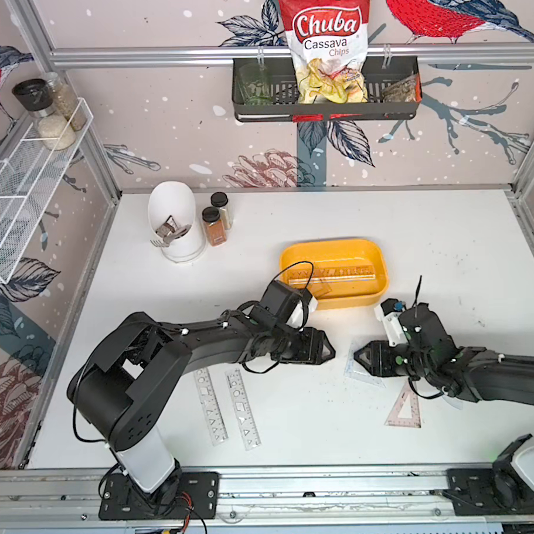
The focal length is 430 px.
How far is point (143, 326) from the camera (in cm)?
50.5
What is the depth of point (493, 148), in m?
1.206
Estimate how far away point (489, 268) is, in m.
1.054
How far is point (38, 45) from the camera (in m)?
0.908
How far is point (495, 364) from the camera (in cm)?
60.3
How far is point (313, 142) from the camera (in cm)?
118.2
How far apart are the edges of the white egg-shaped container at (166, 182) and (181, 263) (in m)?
0.204
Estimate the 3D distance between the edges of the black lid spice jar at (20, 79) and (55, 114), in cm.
8.8
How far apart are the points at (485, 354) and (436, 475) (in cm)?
28.3
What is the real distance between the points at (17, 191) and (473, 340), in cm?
99.2
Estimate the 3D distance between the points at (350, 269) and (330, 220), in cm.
17.7
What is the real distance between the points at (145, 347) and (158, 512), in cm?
32.7
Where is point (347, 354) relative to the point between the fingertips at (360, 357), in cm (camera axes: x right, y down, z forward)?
-2.5, 0.1, 2.0
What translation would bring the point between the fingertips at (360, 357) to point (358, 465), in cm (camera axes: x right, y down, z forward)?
-2.2, 16.3, -11.4
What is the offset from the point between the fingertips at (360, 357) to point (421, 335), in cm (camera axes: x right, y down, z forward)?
7.6, -9.2, -17.8
